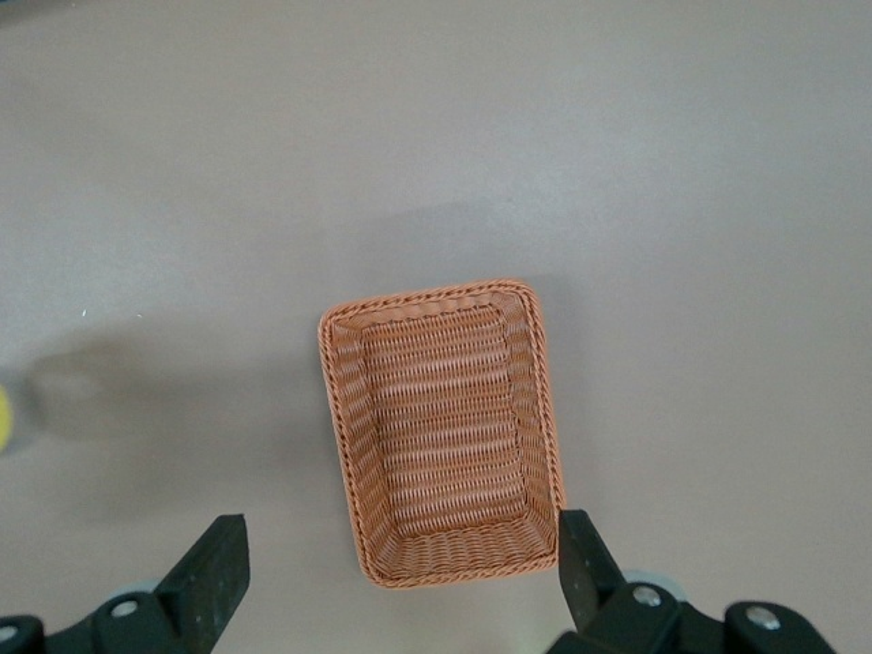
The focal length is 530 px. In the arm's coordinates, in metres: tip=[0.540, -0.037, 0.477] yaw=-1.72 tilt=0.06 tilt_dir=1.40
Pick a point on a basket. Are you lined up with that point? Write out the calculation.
Basket: at (436, 297)
Spot straight below the gripper: (451, 334)
Gap right in the image ≈ -0.014 m
Gap up in the image ≈ 0.046 m
Image right, in the arm's axes = (cos(yaw), sin(yaw)) = (cos(-1.72), sin(-1.72)) = (-0.149, -0.989)
Image up, in the arm's axes = (-sin(yaw), cos(yaw)) = (0.989, -0.149)
Move = gap right · image right + gap up · image up = -0.014 · (-0.149, -0.989) + 0.046 · (0.989, -0.149) = (0.048, 0.007) m
Target = tip + move = (0.540, -0.037) + (0.048, 0.007) = (0.588, -0.030) m
Distance to move = √(0.048² + 0.007²) = 0.049 m
Lined up (within 0.02 m)? 0.049 ≥ 0.02, so no
